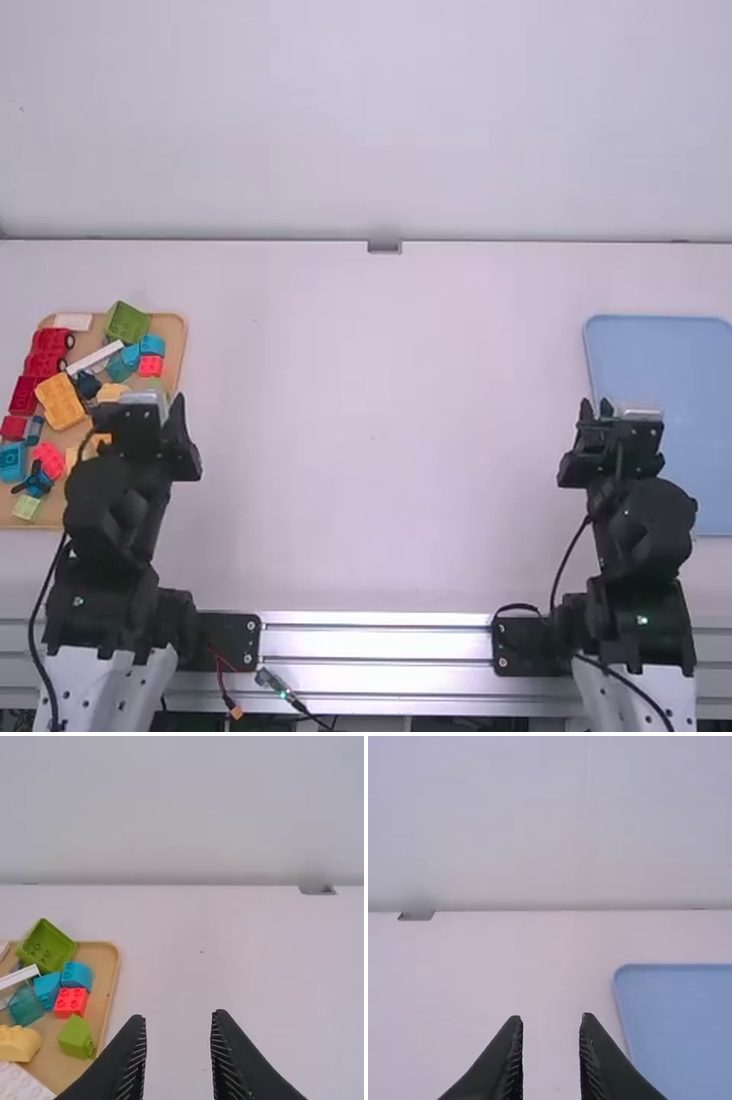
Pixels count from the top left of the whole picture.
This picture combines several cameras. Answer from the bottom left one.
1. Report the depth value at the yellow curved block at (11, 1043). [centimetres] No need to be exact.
30 cm
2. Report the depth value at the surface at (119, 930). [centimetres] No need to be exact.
47 cm
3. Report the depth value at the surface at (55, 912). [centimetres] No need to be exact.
51 cm
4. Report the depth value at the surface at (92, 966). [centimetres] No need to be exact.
41 cm
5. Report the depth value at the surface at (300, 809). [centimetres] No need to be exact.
51 cm
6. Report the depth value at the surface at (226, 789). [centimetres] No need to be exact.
49 cm
